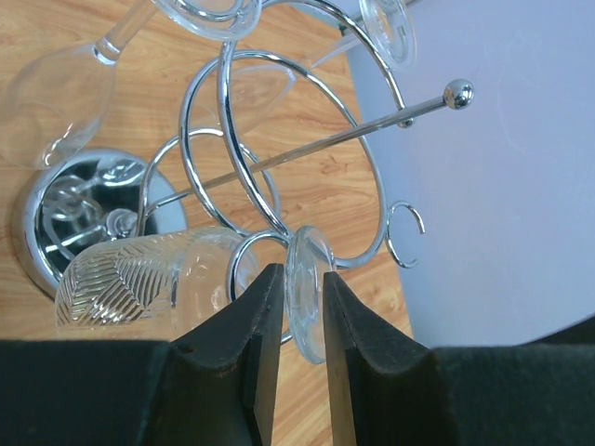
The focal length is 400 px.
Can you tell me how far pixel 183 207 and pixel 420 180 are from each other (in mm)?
528

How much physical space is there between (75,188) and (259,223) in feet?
0.743

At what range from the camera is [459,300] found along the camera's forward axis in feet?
2.555

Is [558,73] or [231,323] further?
[558,73]

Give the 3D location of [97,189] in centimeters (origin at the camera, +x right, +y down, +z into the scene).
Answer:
(-16.8, -2.8, 33.9)

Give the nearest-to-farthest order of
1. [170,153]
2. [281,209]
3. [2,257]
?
[2,257]
[170,153]
[281,209]

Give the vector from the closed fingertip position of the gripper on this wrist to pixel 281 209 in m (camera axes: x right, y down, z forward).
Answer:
(-0.023, -0.038, 0.393)

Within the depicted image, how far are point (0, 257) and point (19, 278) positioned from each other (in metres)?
0.019

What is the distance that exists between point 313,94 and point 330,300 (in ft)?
1.981

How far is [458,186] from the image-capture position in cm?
75.5

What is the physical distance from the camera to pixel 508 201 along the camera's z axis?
0.709 metres

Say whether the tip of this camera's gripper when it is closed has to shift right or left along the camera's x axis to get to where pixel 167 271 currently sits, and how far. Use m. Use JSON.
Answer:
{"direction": "left", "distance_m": 0.056}

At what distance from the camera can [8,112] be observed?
12.03 inches

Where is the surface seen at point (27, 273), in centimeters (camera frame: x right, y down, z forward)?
(-20.1, 3.8, 29.9)

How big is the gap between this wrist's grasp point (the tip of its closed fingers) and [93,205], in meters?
0.252

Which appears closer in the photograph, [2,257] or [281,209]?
[2,257]

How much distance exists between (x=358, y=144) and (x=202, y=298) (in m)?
0.637

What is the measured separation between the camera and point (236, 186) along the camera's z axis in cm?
48.9

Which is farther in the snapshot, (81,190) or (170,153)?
(170,153)

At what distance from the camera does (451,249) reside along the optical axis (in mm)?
777

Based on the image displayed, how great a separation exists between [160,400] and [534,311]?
81.1 cm

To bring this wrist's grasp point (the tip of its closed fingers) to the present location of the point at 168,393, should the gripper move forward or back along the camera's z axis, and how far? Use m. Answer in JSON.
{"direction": "back", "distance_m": 0.113}

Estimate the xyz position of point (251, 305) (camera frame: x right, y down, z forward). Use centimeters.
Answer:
(-1.2, 2.1, 10.4)

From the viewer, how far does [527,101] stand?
0.674 metres

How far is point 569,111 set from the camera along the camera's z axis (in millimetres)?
639

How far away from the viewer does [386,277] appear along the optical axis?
0.736 metres

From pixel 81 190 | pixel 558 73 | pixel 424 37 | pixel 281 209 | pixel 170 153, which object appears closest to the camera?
pixel 81 190
